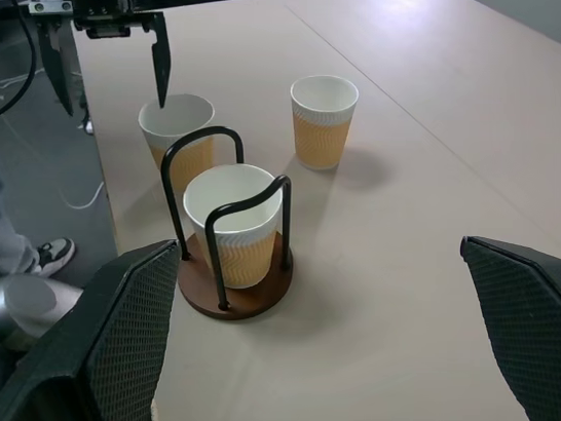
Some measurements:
> If you numbered the shoe at (54, 254) and the paper cup at (245, 233) from left to right, which would get number 1: the paper cup at (245, 233) or the shoe at (54, 254)?
the shoe
> Which way should the camera pan to bring the shoe at (54, 254) to the middle of the frame: left or right?
left
